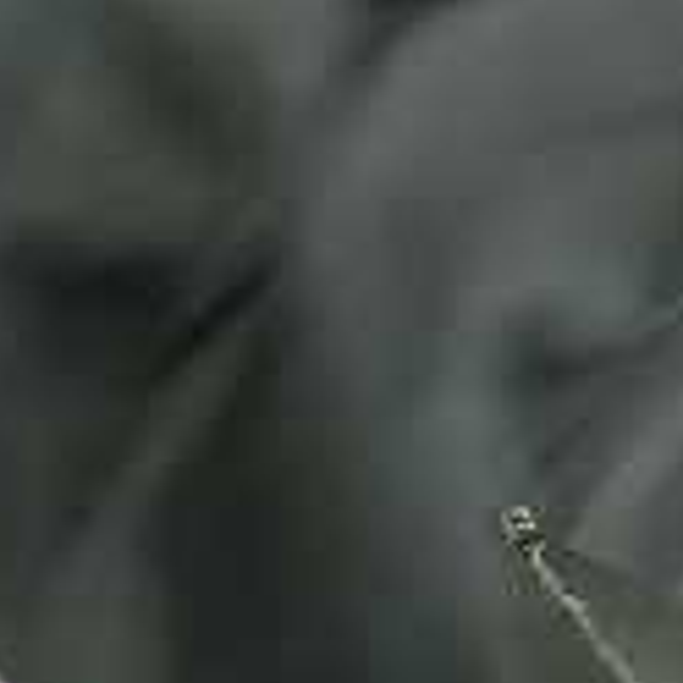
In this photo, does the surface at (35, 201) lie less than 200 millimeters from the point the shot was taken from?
No
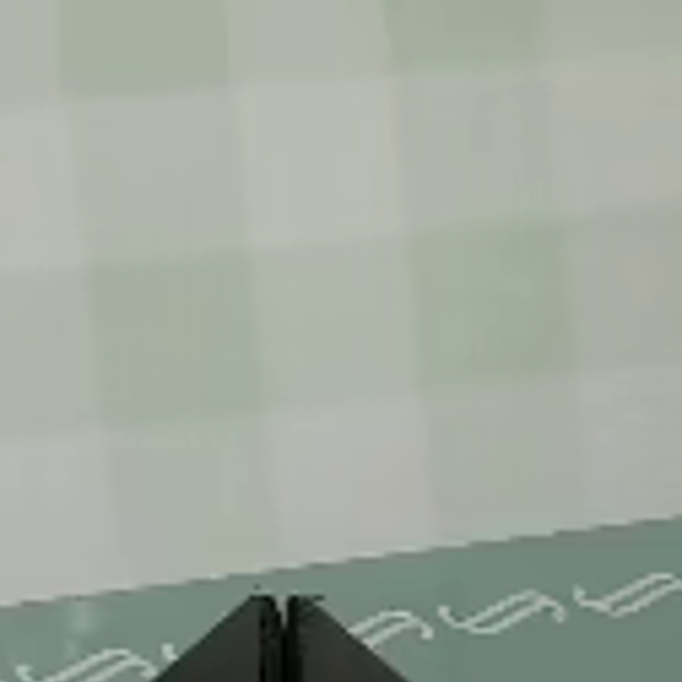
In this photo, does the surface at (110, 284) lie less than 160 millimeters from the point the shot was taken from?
No
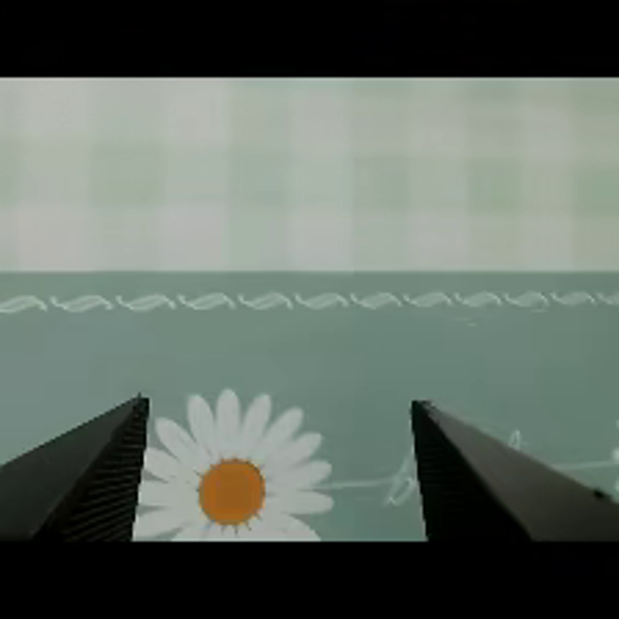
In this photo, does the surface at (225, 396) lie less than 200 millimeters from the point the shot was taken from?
No
